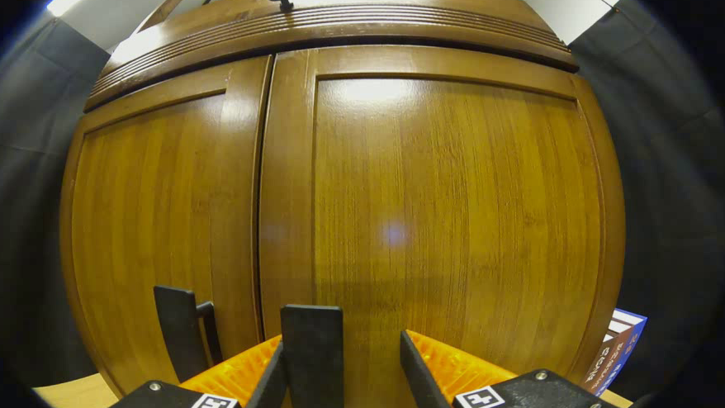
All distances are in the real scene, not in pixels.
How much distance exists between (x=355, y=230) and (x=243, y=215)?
7.6 cm

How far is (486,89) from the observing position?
0.162 m

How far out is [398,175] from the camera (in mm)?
158

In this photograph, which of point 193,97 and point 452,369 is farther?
point 193,97

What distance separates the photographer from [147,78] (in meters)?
0.174

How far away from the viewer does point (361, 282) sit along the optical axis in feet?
0.496

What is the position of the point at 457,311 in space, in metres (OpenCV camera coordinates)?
(0.061, 0.075, 0.145)

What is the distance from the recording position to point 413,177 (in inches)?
6.20

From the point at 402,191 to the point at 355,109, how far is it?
0.069m

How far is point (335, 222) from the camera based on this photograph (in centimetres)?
15.7

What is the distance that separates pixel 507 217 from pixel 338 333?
127 mm

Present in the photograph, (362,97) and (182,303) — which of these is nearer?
(182,303)

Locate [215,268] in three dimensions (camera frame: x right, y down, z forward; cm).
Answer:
(-10.1, 5.1, 15.8)

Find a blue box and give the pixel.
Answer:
(618, 346)

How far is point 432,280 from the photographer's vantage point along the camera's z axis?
149 millimetres

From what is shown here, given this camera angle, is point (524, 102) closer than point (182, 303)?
No

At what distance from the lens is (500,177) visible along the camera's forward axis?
15.4cm

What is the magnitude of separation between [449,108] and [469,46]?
0.294ft
